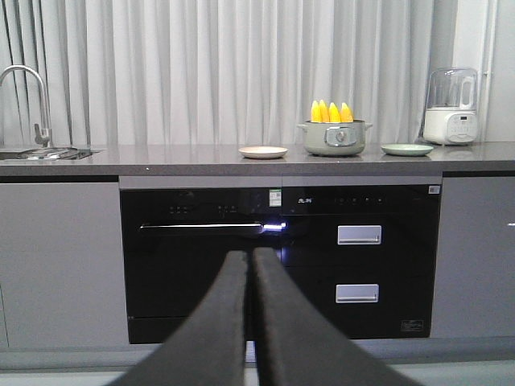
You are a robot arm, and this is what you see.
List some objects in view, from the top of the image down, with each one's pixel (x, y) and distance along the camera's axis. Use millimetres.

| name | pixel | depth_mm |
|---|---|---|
| white curtain | [114, 71] | 1980 |
| yellow corn cob | [315, 115] | 1648 |
| chrome faucet | [43, 135] | 1954 |
| metal cooking pot | [348, 138] | 1543 |
| black oven | [364, 256] | 1468 |

